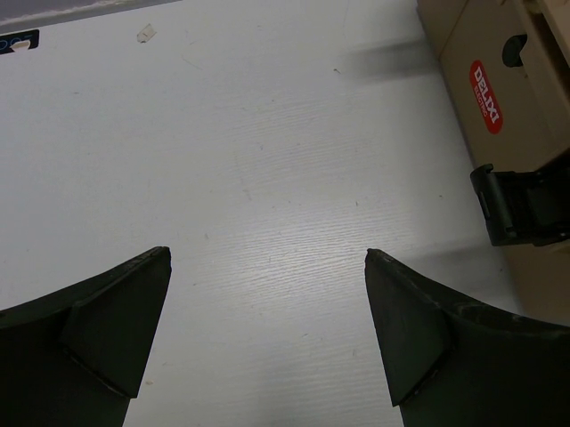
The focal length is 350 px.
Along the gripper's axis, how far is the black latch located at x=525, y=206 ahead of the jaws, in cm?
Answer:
The forward offset of the black latch located at x=525, y=206 from the gripper's fingertips along the gripper's axis is 6.6 centimetres.
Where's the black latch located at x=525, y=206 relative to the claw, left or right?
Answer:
From the hand's current position, the black latch located at x=525, y=206 is to the right.
